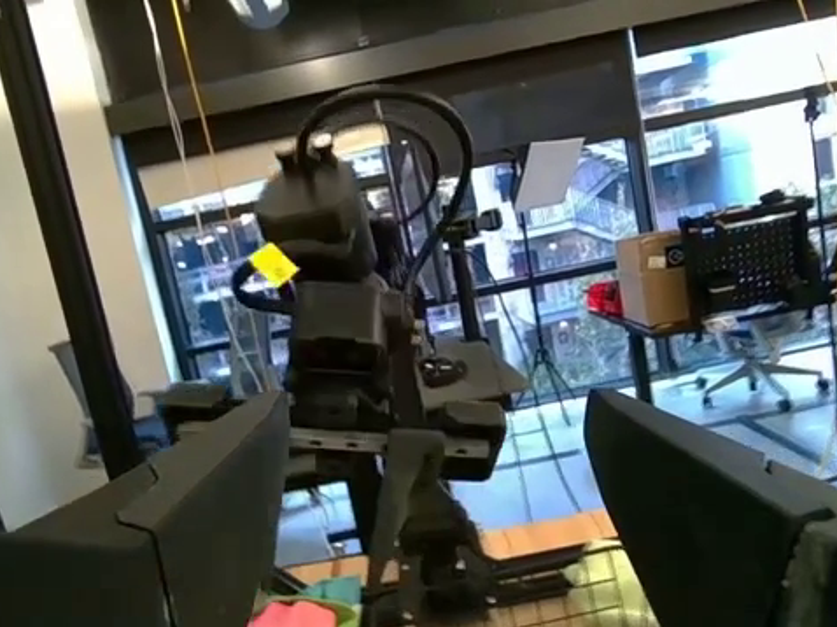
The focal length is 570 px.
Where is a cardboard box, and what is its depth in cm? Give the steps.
Location: (650, 253)
Endpoints: (646, 233), (656, 324)
Size in pixels = √((656 − 646)² + (324 − 233)²) = 92 px
Physical size ≈ 37.6 cm
Depth = focal length × physical size / size in pixels = 570 × 37.6 / 92 = 233.0 cm
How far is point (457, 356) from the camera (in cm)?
145.7
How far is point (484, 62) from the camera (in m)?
3.39
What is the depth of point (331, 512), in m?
2.90
